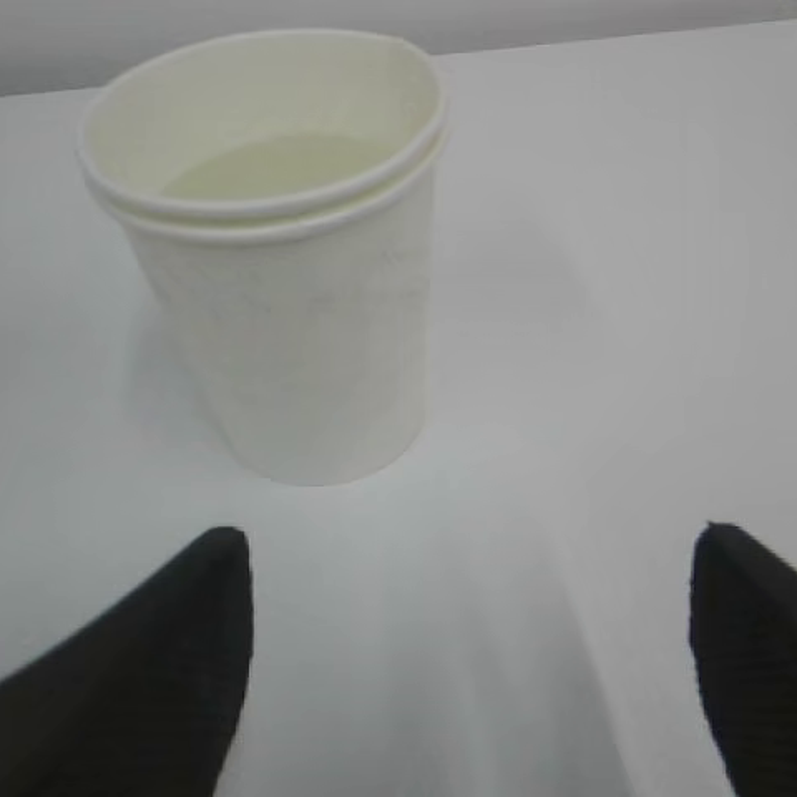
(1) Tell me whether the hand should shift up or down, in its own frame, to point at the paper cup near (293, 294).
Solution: up
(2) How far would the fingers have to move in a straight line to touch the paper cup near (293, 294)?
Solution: 6.3 cm
